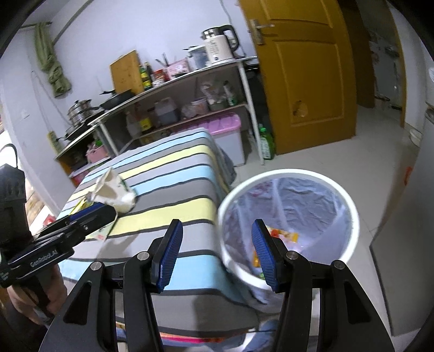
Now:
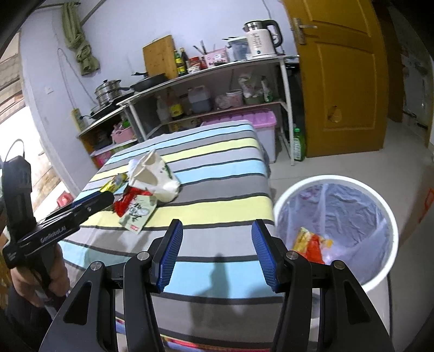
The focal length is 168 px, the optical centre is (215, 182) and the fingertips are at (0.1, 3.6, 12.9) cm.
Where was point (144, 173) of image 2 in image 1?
[104, 189]
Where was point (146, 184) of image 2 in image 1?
[106, 198]
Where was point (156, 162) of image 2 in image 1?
[113, 178]
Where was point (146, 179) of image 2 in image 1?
[106, 194]
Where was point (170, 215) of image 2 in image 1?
[129, 223]
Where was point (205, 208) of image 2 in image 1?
[154, 214]
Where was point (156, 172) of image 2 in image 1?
[115, 187]
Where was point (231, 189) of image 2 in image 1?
[176, 195]
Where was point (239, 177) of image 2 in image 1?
[184, 183]
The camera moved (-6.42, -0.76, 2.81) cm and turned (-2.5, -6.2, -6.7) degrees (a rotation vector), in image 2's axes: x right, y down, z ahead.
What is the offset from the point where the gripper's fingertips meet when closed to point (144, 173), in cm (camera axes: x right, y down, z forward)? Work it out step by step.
Match in image 1: (104, 189)
Lens distortion: too large to triangulate
Depth: about 25.8 cm
Right of the camera: about -11.8 cm
Down from the camera: about -1.5 cm
Offset = (right, down, depth) - fingertips = (-11.8, -1.5, 25.8) - (0.1, 3.6, 12.9) = (-11.9, -5.1, 12.9) cm
Between the fingers? no
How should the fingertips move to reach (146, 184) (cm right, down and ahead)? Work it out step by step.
Match in image 1: (106, 198)
Lens distortion: too large to triangulate
Depth: about 26.1 cm
Right of the camera: about -11.5 cm
Down from the camera: about 0.3 cm
Offset = (right, down, depth) - fingertips = (-11.5, 0.3, 26.1) - (0.1, 3.6, 12.9) = (-11.6, -3.3, 13.2) cm
Between the fingers? no
